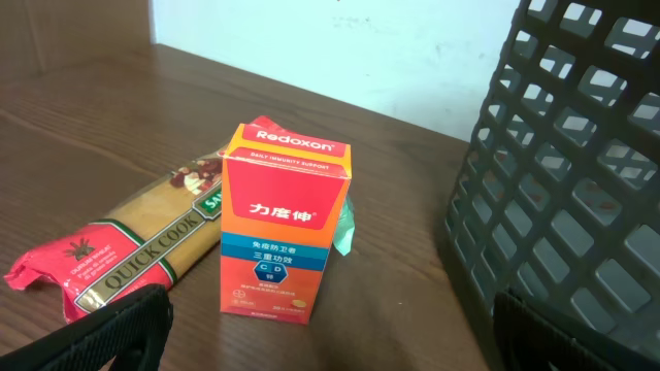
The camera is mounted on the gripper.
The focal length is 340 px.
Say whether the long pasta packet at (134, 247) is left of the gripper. yes
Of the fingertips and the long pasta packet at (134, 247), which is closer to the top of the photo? the long pasta packet at (134, 247)
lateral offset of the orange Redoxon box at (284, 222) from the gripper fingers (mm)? left: 28 mm
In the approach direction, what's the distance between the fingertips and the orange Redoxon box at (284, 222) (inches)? ~4 in
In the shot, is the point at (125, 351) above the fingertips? no
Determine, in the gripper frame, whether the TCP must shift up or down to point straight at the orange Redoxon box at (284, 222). down
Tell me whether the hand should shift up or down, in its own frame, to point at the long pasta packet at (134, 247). down
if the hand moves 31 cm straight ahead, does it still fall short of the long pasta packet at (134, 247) no
